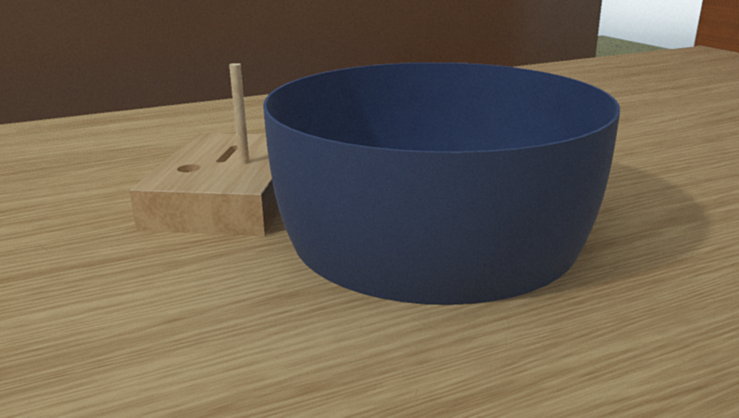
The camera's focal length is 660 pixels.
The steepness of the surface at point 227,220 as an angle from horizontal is 90°.
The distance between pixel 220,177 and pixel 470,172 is 189 millimeters.
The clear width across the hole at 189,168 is 15 millimeters.
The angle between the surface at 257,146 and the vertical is 90°.
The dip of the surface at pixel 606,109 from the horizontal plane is 90°.
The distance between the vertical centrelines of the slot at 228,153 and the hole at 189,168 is 35 millimeters.
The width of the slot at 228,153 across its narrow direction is 7 millimeters.
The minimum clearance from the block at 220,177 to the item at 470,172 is 8 millimeters.
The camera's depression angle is 24°.
